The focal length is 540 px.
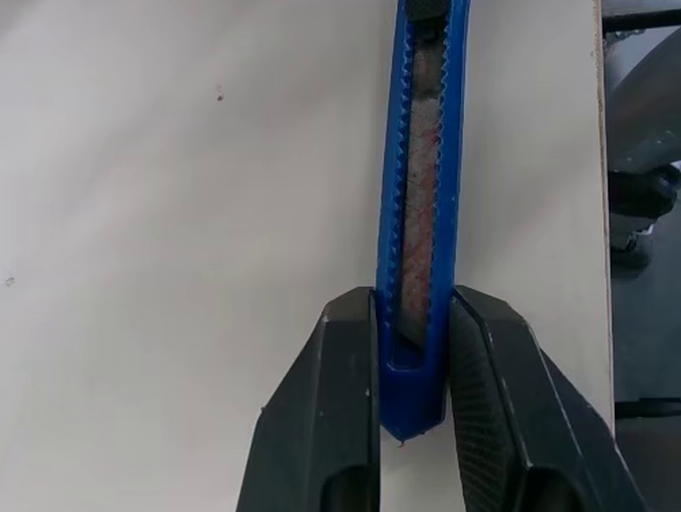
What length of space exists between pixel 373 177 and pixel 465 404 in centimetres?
5.1

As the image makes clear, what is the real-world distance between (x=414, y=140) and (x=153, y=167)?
0.062 meters

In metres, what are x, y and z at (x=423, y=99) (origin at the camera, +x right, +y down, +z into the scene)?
(0.017, -0.031, 0.106)

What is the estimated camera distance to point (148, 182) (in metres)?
0.127

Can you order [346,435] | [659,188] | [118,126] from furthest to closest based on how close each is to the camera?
[659,188] > [118,126] > [346,435]

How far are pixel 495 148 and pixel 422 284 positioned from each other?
3.2 cm

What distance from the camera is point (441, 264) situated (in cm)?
9.5

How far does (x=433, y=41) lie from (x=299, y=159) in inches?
1.45

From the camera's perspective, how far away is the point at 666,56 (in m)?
0.385

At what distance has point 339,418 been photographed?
0.063 metres

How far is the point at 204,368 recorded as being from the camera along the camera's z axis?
0.109m

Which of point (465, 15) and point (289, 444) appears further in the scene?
point (465, 15)

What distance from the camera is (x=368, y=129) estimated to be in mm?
113

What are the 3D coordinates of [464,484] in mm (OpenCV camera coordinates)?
(18, 34, 77)

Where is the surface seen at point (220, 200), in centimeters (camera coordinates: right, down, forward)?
(-2.6, -1.2, 12.0)

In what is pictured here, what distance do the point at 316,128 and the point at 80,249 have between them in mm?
62

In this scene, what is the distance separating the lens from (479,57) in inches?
4.37

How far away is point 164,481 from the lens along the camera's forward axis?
105 mm

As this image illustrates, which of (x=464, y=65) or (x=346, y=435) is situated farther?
(x=464, y=65)

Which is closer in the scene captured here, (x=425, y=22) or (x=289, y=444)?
(x=289, y=444)

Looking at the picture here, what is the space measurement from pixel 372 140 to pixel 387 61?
0.062 ft

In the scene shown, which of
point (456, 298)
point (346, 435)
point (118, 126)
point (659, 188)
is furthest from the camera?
point (659, 188)

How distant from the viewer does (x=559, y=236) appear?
98mm
